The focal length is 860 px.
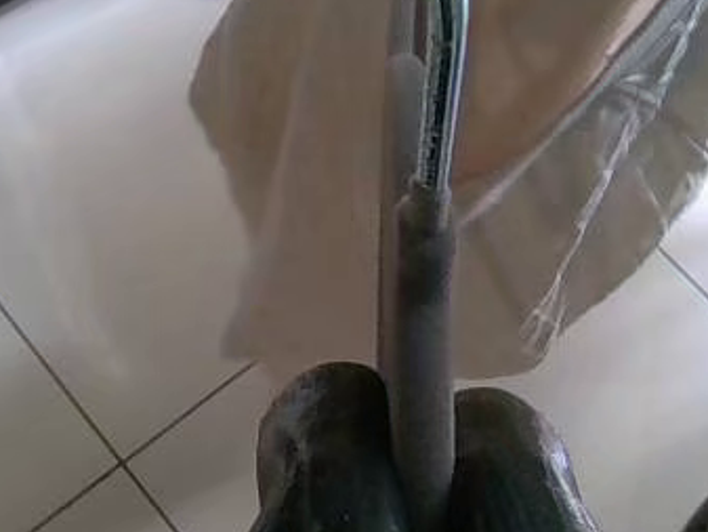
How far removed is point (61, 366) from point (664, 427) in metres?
0.592

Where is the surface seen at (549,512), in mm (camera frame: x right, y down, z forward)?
(16, 20, 67)

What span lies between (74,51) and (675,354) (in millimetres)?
695

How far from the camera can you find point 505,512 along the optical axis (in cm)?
6.7

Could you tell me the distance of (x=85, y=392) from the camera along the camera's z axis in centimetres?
75.7

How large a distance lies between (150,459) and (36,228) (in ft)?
0.834

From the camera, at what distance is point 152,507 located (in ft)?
2.379

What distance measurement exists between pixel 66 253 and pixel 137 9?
0.280 m

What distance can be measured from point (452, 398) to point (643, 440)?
2.713 feet

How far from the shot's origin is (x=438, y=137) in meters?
0.079

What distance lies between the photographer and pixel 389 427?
0.246 feet

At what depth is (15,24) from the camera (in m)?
0.882

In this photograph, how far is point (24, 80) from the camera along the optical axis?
860 millimetres

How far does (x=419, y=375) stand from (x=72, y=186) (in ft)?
2.654

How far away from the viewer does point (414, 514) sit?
71 millimetres

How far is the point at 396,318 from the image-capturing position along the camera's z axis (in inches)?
3.01

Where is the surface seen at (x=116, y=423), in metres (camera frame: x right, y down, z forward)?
(-0.215, 0.143, 0.746)

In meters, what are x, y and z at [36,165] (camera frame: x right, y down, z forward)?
(-0.314, -0.099, 0.832)
